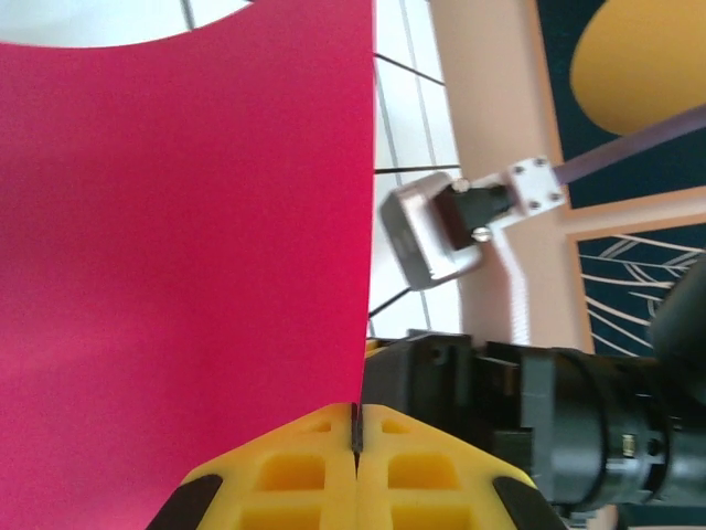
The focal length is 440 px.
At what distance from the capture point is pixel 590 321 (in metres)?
0.572

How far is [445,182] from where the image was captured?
16.4 cm

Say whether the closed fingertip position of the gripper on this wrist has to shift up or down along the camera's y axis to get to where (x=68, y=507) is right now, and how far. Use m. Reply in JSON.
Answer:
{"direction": "down", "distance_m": 0.039}

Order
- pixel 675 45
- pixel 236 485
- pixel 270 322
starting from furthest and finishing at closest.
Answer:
1. pixel 675 45
2. pixel 270 322
3. pixel 236 485

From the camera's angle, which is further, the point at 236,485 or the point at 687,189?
the point at 687,189

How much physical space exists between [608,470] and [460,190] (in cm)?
11.0

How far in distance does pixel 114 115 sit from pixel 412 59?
371 mm

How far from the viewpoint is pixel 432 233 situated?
0.543 ft

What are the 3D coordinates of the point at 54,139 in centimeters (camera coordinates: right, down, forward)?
(-9.6, -4.1, 14.0)

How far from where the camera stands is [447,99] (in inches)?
22.80

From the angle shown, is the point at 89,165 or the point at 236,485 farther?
the point at 89,165

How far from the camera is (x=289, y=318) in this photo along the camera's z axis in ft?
0.514

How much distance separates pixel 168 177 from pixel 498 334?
5.16 inches

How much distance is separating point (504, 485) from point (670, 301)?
0.136m

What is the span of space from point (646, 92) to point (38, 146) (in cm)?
59.7

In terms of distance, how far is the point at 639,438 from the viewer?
153 millimetres

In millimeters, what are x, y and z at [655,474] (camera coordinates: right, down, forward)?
(109, 74, 154)

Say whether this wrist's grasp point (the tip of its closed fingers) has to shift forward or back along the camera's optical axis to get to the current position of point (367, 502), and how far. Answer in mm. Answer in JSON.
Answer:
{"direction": "back", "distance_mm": 35}

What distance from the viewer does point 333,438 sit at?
0.075 meters

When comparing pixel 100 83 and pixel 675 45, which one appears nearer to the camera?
pixel 100 83

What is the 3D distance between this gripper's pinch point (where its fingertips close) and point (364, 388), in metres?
0.057

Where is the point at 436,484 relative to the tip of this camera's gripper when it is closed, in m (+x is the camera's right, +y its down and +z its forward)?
(0.013, 0.003, -0.020)

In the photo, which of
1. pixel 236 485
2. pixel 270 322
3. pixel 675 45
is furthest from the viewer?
pixel 675 45

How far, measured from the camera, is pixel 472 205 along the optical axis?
0.158 metres

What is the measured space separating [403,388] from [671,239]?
0.533m

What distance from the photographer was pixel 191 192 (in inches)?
6.08

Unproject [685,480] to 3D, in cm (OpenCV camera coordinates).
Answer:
(11.7, 7.4, 15.1)
